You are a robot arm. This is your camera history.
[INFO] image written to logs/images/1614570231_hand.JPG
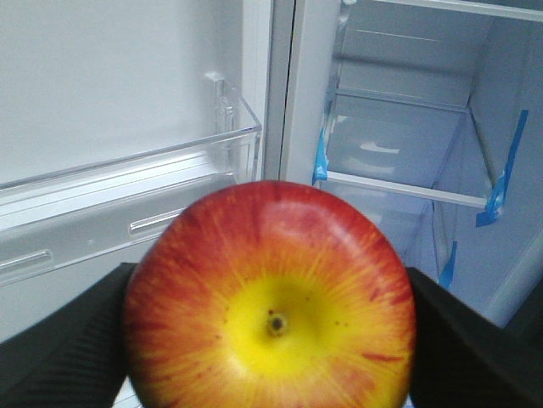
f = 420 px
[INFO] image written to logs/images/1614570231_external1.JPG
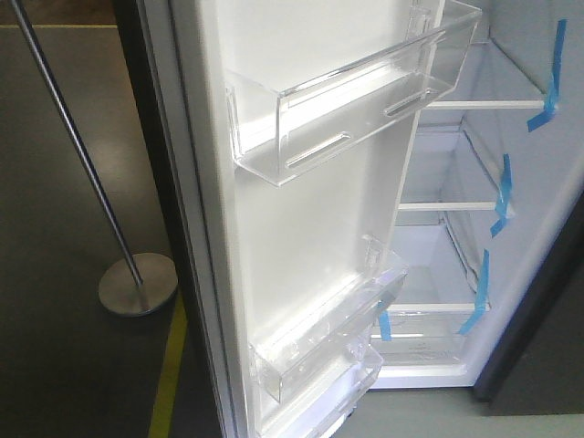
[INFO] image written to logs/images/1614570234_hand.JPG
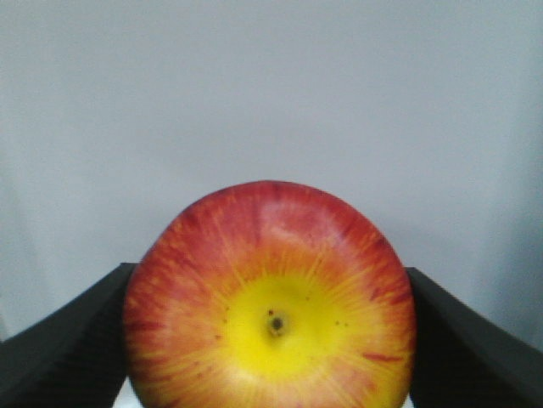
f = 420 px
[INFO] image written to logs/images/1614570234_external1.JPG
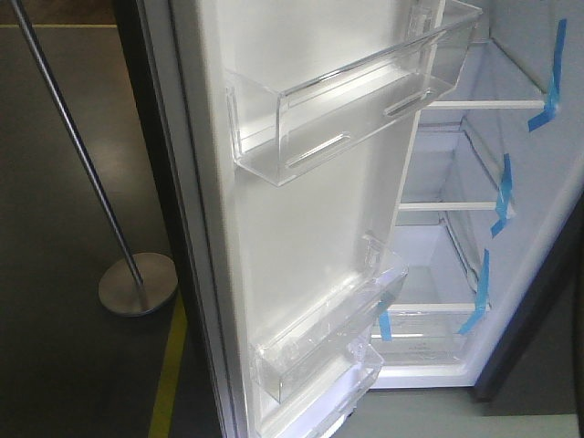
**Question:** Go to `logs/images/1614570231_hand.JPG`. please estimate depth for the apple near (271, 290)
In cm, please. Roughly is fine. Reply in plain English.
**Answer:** 9 cm or so.

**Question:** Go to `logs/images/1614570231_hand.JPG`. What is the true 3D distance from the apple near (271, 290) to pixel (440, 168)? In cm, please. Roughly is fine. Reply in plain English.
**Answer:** I get 114 cm.

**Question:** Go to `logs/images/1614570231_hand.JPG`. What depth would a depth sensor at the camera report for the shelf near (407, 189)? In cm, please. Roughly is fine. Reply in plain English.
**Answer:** About 74 cm.

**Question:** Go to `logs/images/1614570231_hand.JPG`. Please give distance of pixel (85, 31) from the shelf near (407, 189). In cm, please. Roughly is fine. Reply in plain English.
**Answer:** ~58 cm

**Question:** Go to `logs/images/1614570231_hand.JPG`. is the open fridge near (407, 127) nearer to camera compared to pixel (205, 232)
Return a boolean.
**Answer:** False

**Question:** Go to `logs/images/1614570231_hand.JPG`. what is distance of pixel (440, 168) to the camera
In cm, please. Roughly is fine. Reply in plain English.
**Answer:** I'd estimate 114 cm.

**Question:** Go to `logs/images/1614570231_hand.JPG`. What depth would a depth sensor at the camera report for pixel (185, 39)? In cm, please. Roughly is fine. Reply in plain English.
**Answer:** Approximately 35 cm.

